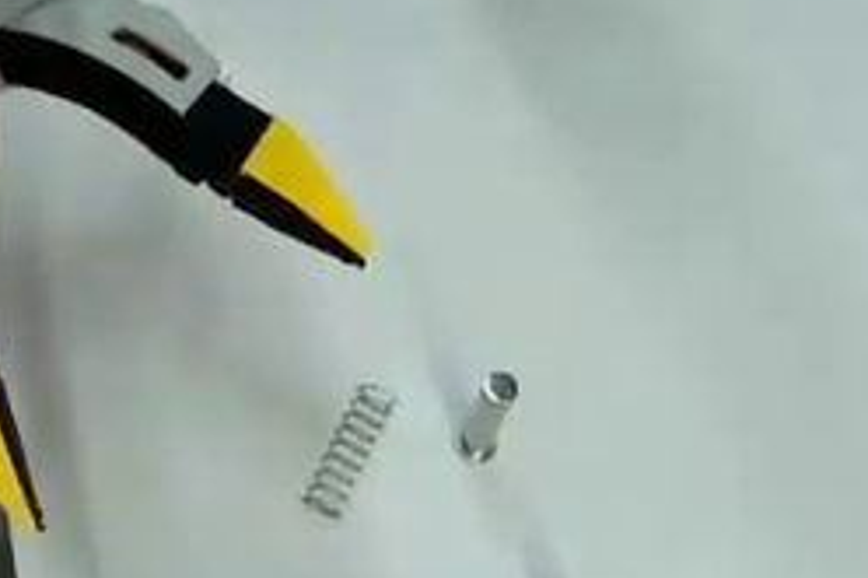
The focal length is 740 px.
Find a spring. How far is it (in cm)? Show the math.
Pixel: (365, 415)
Edge pixels: (318, 512), (381, 387)
Size in pixels = sqrt((381 - 318)^2 + (512 - 387)^2) = 140 px
Physical size: about 5.5 cm
Depth = focal length * physical size / size in pixels = 740 * 5.5 / 140 = 29.1 cm
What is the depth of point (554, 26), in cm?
40.2
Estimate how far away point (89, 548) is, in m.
0.267
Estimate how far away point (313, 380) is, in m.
0.299
